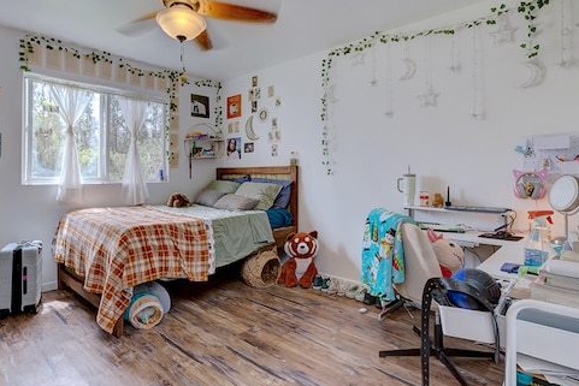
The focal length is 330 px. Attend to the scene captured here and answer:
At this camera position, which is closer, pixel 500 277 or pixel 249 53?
pixel 500 277

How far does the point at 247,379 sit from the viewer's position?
196 centimetres

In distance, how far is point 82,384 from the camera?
1.85 m

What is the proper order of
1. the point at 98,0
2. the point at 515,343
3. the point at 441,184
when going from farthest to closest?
1. the point at 441,184
2. the point at 98,0
3. the point at 515,343

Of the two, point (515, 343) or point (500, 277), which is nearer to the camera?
point (515, 343)

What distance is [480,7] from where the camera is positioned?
8.99 feet

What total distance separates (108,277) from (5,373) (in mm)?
743

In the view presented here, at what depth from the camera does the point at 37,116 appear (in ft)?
10.4

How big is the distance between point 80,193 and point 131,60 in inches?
65.6

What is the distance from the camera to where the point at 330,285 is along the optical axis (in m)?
3.48

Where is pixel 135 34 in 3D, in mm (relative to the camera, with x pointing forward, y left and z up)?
(2466, 1214, 1250)

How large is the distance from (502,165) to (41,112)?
4273mm

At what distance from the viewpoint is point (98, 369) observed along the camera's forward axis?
6.51 ft

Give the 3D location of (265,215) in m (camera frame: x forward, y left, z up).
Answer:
(3.60, 0.27, -0.24)

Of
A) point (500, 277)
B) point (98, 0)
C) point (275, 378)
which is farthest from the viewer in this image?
point (98, 0)

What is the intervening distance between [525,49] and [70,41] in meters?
4.11

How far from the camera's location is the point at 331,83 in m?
3.62

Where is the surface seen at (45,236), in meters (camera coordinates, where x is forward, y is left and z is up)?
(3.22, 2.49, -0.44)

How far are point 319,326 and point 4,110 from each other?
3457 mm

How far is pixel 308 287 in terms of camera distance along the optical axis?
11.7 feet

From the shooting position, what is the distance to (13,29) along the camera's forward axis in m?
2.90

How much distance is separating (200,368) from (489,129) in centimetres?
277
